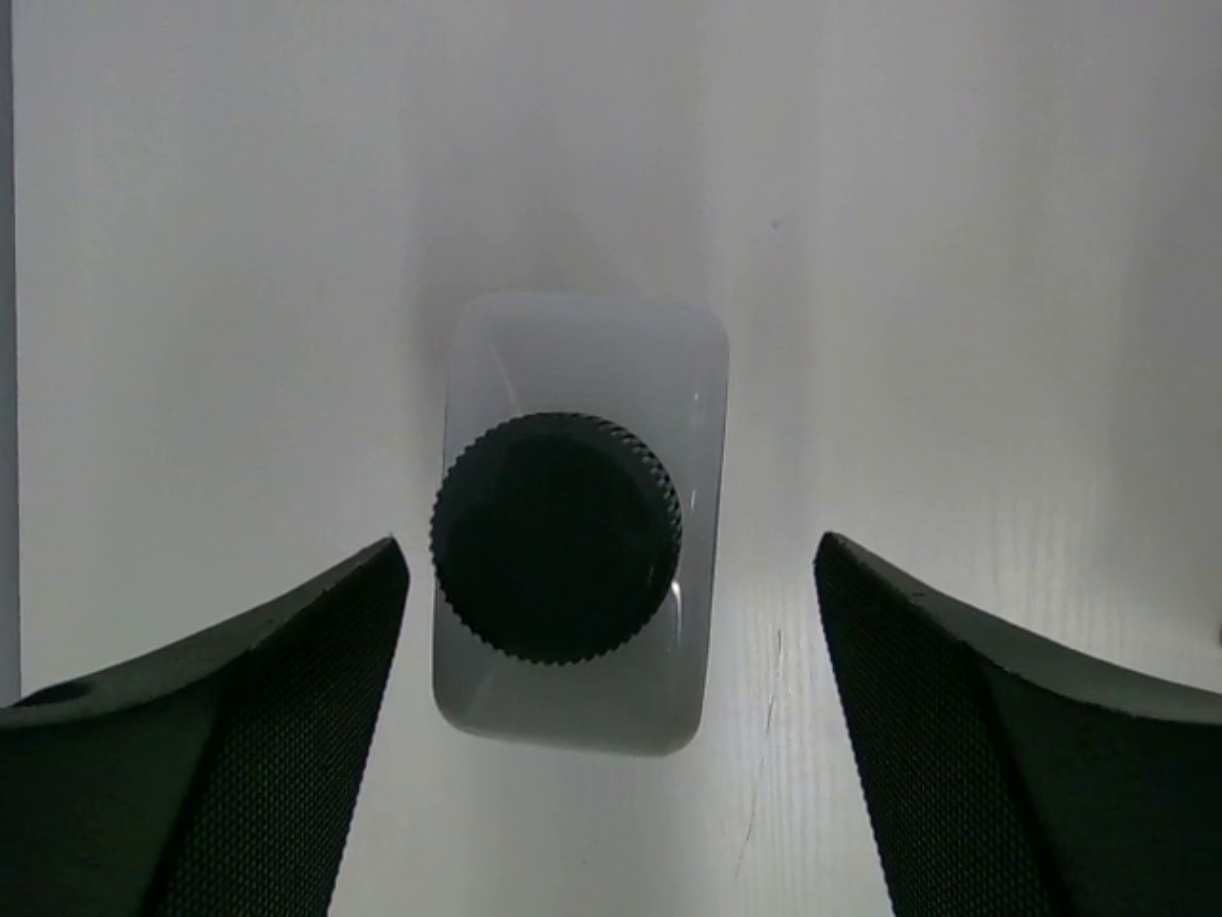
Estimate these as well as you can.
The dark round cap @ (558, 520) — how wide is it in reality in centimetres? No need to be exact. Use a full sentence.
The true width of the dark round cap @ (558, 520) is 4 centimeters.
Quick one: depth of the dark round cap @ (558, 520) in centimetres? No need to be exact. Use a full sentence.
The range from the camera to the dark round cap @ (558, 520) is 11 centimeters.
